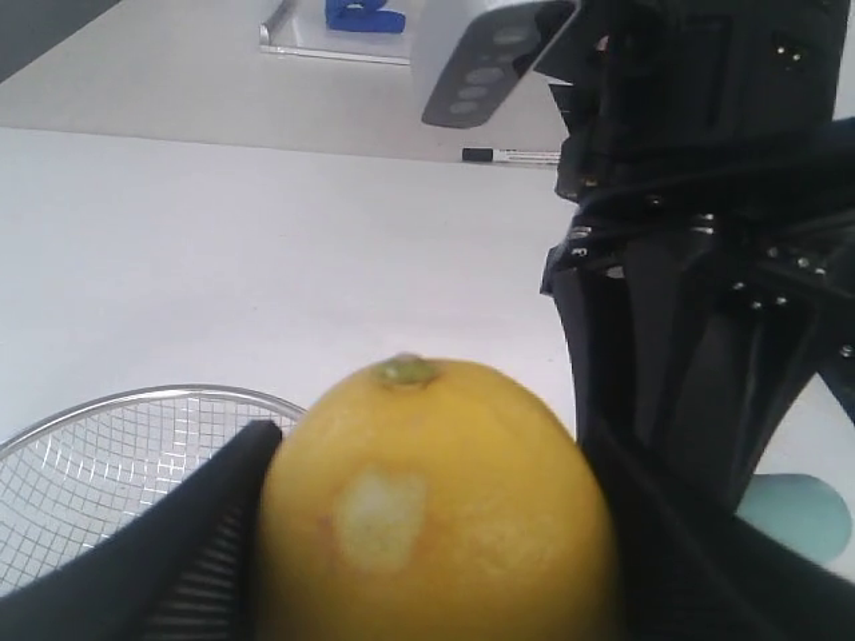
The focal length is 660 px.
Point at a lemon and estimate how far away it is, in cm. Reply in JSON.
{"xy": [436, 514], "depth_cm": 8.0}
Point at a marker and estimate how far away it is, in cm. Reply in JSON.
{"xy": [509, 156], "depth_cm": 75.2}
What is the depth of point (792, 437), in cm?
42.4
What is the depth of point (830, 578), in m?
0.07
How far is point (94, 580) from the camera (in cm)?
6.9
